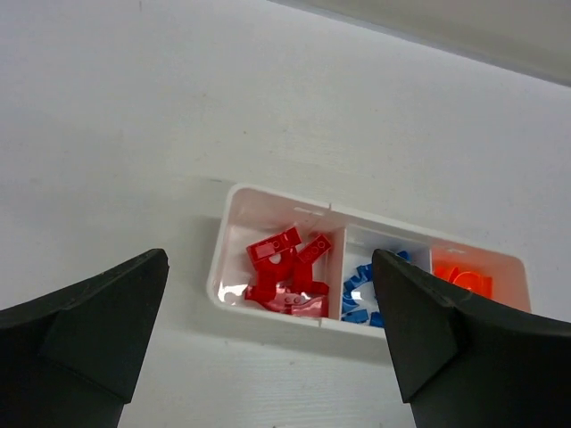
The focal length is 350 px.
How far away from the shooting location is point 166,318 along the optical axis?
276mm

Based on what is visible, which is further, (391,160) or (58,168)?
(391,160)

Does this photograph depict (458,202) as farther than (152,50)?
Yes

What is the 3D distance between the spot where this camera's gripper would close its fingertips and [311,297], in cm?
15.9

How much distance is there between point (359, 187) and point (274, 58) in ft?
0.61

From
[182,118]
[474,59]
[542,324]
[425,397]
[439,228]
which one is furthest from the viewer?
[474,59]

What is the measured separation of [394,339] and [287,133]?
293 mm

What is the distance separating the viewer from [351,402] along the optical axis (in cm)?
29.2

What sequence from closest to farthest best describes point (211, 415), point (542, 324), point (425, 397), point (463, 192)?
1. point (542, 324)
2. point (425, 397)
3. point (211, 415)
4. point (463, 192)

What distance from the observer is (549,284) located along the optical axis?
40.4cm

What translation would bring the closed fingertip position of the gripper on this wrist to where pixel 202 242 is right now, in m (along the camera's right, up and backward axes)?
(-0.069, -0.005, -0.158)

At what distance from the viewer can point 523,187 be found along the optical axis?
1.493 feet

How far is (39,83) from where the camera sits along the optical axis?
12.57 inches

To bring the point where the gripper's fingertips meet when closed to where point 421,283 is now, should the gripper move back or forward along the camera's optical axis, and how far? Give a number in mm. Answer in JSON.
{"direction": "back", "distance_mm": 49}

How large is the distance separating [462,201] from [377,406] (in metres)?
0.25

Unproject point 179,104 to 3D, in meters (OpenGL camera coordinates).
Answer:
(-0.110, 0.116, -0.353)

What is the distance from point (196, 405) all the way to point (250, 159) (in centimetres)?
22.3

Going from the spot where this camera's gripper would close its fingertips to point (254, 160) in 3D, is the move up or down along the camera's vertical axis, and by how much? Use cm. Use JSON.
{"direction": "up", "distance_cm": 7.5}

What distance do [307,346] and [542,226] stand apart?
1.147ft

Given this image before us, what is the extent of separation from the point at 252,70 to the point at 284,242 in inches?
8.47

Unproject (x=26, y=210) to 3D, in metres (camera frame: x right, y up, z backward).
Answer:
(-0.209, 0.007, -0.276)

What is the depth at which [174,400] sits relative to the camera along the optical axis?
25.7cm

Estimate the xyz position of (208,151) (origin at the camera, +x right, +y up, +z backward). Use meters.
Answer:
(-0.078, 0.067, -0.343)

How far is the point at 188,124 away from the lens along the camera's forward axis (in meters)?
0.35

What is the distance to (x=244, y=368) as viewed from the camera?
0.28m

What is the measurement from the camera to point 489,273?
0.35 m

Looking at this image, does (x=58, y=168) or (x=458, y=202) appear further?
(x=458, y=202)
